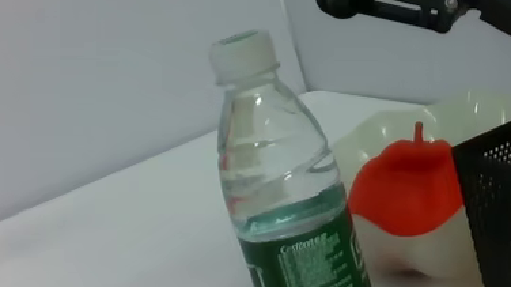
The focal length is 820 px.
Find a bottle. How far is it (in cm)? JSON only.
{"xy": [283, 189], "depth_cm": 39.4}
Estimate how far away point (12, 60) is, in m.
0.859
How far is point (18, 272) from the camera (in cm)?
69.8
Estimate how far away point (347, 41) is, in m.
0.908
